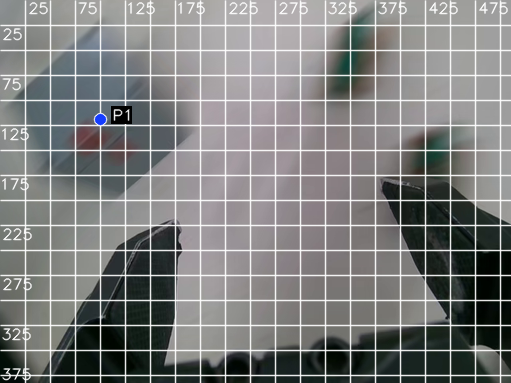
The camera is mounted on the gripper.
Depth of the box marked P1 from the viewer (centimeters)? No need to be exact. 16
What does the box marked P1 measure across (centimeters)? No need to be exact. 7
